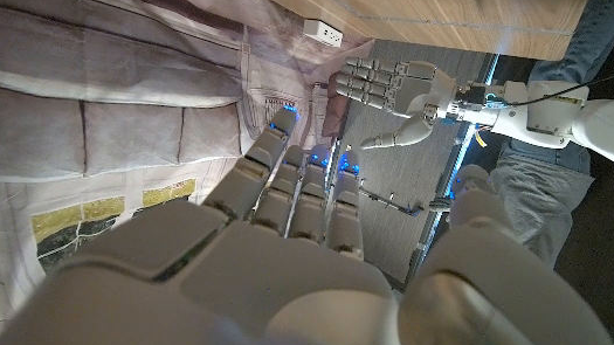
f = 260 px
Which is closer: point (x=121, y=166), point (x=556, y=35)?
Point (x=556, y=35)

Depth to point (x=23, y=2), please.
0.466 m

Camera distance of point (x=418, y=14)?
0.563 m

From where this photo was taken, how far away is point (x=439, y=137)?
1.923 m

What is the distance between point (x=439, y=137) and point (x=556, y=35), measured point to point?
1.553 m

